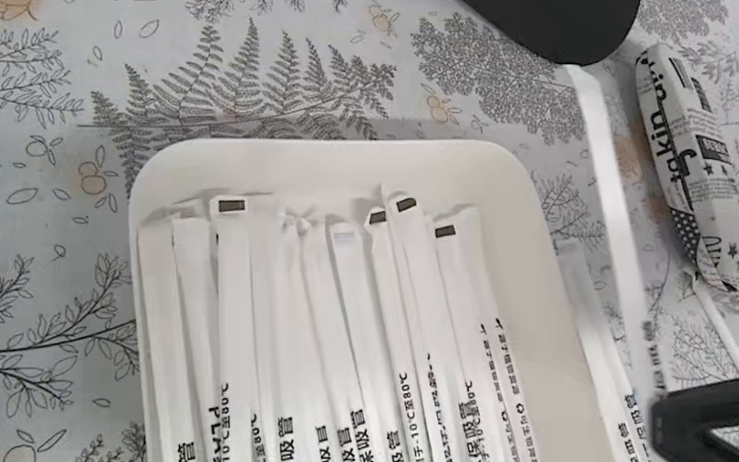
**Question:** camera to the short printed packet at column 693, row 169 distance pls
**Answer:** roughly 38.5 centimetres

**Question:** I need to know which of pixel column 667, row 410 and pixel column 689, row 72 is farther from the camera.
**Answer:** pixel column 689, row 72

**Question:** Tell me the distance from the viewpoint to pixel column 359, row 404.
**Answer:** roughly 26.6 centimetres

